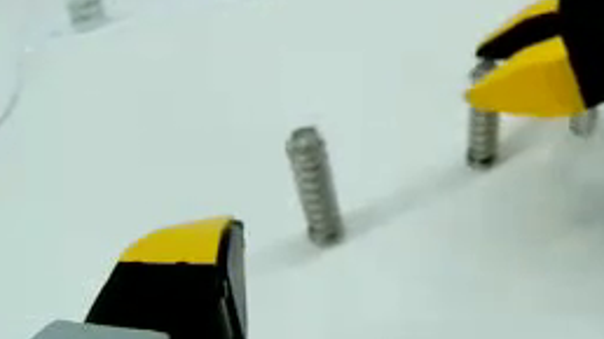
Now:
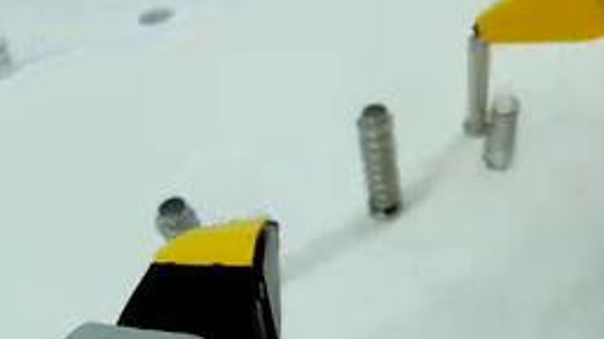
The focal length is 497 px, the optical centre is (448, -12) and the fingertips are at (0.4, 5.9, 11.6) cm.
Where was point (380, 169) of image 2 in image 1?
[484, 121]
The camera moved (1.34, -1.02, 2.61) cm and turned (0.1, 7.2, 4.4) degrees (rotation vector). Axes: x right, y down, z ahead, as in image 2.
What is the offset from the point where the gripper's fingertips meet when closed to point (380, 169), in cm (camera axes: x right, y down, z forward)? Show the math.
Same point in image 1: (484, 121)
Lens distortion: too large to triangulate
Depth ≈ 20.4 cm
Right of the camera ≈ -3.0 cm
Down from the camera ≈ 7.8 cm
From the fingertips = (right, down, depth) - fingertips = (-3.0, 7.8, 20.4) - (0.4, 5.9, 11.6) = (-3.4, 1.9, 8.8) cm
Between the fingers? no
